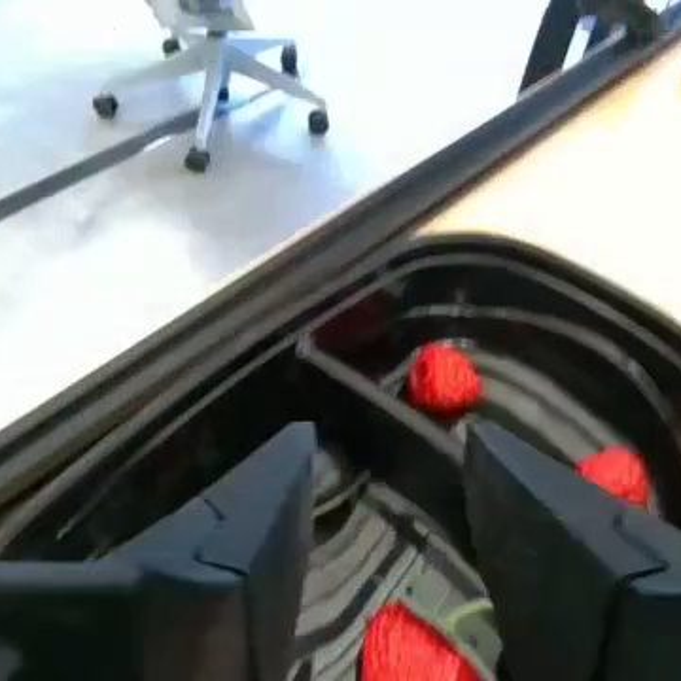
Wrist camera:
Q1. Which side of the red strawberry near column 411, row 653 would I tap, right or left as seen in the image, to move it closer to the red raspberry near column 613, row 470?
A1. Left.

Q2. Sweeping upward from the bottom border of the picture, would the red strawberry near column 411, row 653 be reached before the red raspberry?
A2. Yes.

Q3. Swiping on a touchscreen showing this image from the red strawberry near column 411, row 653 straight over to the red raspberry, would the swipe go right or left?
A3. Right.

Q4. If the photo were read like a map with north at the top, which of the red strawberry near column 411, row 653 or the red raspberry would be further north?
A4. The red raspberry.

